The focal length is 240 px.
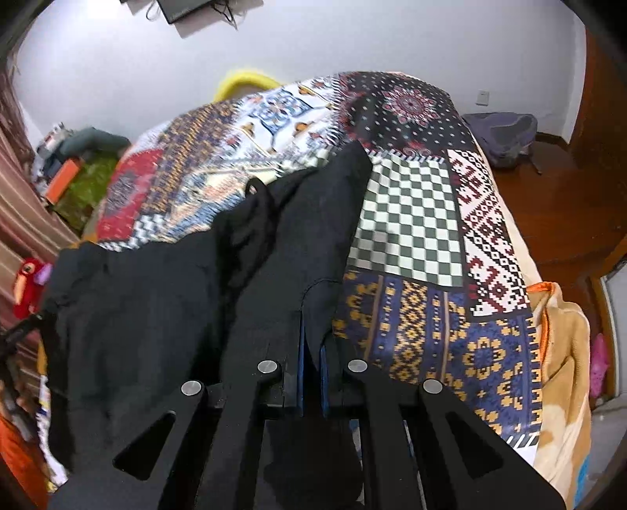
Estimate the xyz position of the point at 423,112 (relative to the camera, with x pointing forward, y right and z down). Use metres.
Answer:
(0.319, 0.199, -0.249)

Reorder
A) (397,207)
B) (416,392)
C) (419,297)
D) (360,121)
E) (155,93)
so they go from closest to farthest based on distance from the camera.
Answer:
(416,392)
(419,297)
(397,207)
(360,121)
(155,93)

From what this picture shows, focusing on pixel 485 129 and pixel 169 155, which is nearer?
pixel 169 155

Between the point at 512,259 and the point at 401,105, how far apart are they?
29.9cm

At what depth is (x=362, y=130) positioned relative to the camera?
1.046 ft

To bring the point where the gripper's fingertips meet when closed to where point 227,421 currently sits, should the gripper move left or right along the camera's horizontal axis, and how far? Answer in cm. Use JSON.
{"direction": "left", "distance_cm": 2.1}

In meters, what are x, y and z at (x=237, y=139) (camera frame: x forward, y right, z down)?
(0.339, -0.109, -0.188)

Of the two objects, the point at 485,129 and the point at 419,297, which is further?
the point at 485,129

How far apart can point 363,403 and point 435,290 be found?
185 mm

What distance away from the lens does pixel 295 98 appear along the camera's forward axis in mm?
348

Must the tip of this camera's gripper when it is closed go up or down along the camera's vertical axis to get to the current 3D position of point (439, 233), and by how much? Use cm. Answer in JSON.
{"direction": "up", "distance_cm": 6.5}

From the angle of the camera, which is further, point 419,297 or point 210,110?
point 210,110

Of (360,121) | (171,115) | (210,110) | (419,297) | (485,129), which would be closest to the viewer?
(419,297)

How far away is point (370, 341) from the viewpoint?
18.8 centimetres

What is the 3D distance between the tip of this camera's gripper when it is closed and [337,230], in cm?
5.5

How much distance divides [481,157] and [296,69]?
0.965 m

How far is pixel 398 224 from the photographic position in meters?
0.258

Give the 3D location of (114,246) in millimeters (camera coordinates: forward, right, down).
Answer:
(339, -349, -24)

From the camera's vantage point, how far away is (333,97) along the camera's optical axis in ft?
1.130

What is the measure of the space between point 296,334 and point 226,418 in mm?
46

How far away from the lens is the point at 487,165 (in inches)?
10.88

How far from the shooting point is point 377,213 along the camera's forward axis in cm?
26.9

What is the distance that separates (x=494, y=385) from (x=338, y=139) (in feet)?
1.128

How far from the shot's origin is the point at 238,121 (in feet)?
1.209

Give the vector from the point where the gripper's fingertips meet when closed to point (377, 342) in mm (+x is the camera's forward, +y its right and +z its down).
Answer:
(58, 59, 33)

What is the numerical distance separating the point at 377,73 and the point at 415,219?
0.333 m

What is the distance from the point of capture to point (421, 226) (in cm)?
25.0
